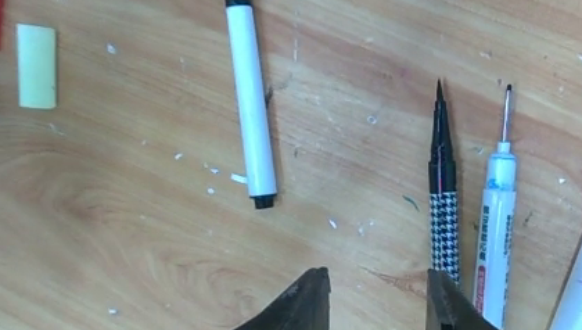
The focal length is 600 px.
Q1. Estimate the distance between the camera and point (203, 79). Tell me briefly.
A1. Depth: 9.1 in.

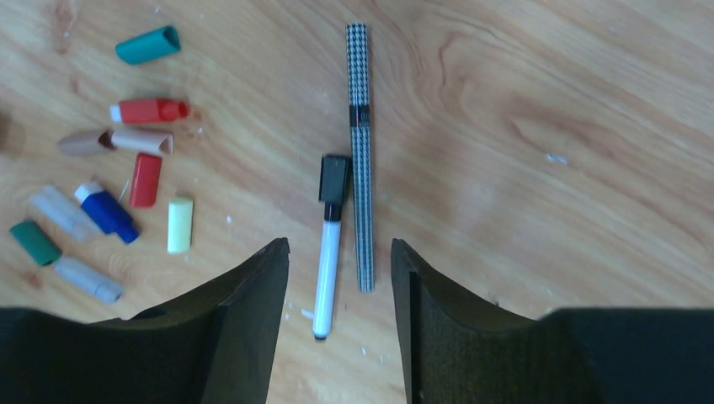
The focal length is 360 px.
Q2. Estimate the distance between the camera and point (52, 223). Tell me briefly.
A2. Depth: 9.1 in.

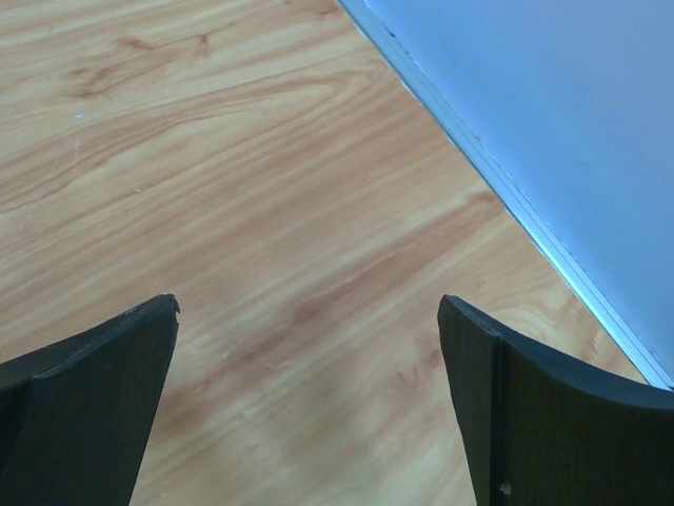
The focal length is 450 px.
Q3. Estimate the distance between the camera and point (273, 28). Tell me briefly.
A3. Depth: 11.2 in.

